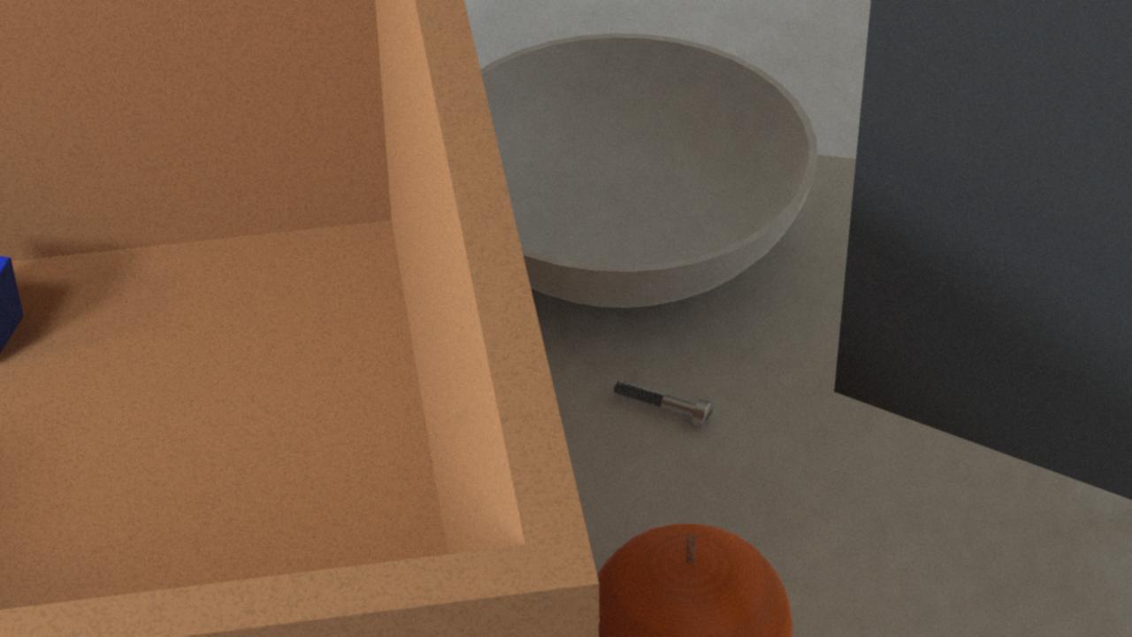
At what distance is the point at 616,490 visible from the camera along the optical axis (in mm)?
779

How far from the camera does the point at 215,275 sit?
0.86 m

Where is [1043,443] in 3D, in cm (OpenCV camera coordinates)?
(13.0, 3.4, 63.2)

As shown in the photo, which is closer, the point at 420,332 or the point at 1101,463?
the point at 1101,463

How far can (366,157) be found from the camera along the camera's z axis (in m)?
0.86

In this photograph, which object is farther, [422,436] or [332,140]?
[332,140]

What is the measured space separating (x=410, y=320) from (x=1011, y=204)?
0.29 meters

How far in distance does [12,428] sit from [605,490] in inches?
8.10

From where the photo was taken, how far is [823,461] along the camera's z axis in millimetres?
789

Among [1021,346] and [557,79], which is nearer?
[1021,346]

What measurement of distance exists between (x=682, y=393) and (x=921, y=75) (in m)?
0.26

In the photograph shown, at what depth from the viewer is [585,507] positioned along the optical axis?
0.77 meters

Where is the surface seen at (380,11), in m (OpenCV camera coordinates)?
(-0.063, -0.104, 0.788)

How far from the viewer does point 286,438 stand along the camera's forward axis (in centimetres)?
79.5

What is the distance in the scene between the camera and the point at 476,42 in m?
2.24

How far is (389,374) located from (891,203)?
262mm

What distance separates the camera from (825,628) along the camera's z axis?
2.405 ft
